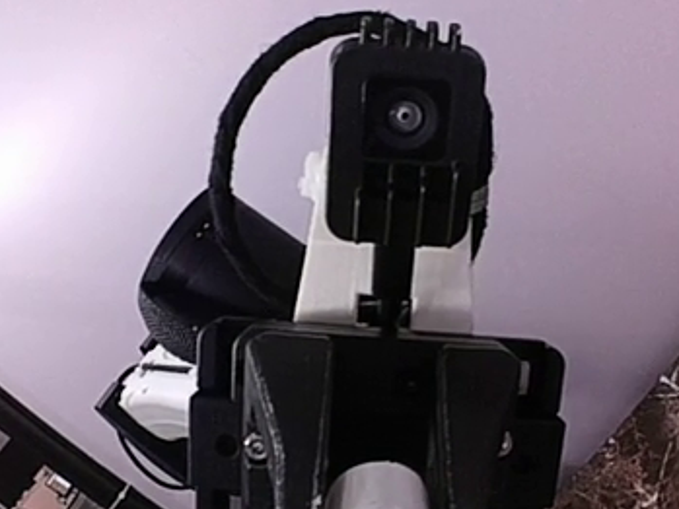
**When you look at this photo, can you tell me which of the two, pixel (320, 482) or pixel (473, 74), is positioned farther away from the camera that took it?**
Pixel (473, 74), by depth.

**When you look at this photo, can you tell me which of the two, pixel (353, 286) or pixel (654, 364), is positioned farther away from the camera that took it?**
Pixel (654, 364), by depth.

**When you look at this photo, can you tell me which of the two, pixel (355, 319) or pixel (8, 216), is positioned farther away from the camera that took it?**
Pixel (8, 216), by depth.

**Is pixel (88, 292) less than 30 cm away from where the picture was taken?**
no

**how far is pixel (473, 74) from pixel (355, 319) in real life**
About 7.7 cm apart.

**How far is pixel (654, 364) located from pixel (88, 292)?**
That's roughly 61.4 cm.

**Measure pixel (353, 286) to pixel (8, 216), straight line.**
Somewhere around 58.8 cm.

